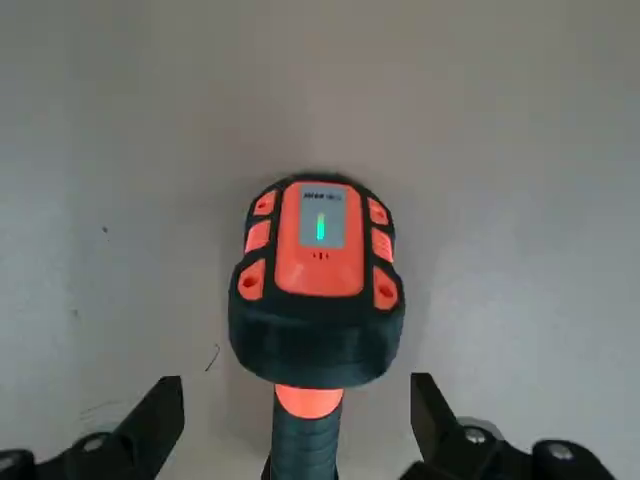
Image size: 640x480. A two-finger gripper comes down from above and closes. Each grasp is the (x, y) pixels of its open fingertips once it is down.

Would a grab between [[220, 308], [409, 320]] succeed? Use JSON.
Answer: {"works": true}

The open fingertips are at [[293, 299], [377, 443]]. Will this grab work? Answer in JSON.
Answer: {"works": false, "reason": "finger_hits_object"}

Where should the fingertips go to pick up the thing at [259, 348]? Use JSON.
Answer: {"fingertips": [[220, 324], [409, 249]]}

